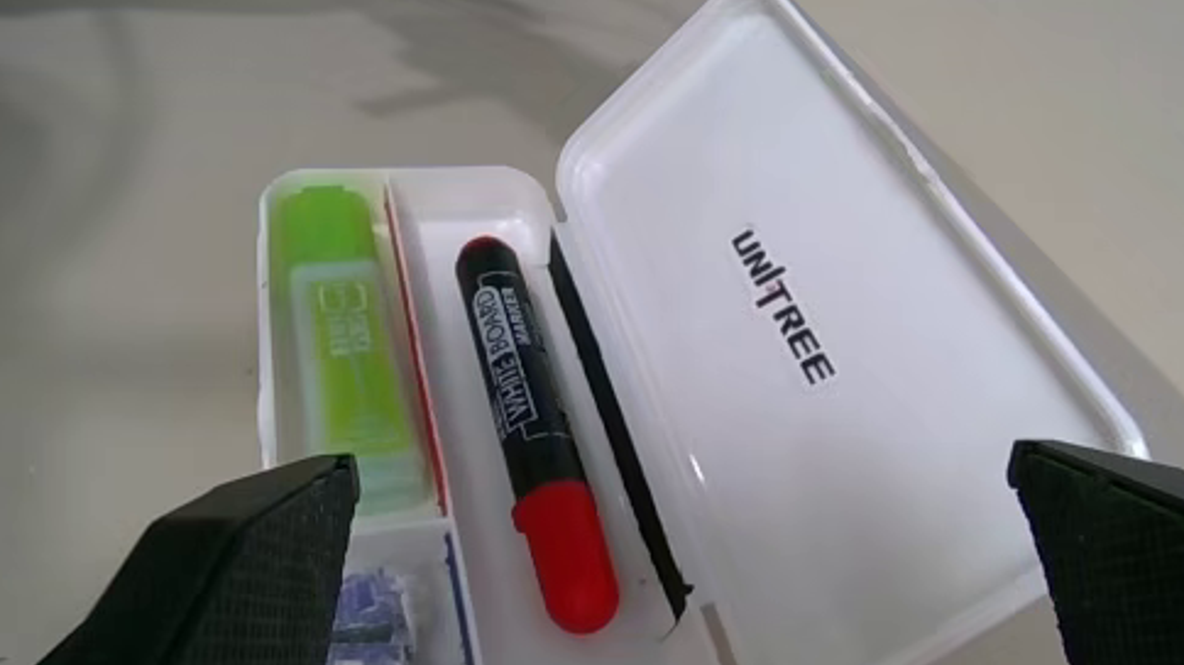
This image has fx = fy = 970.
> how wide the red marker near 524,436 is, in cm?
1.6 cm
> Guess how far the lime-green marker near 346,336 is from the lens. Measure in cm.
24.3 cm
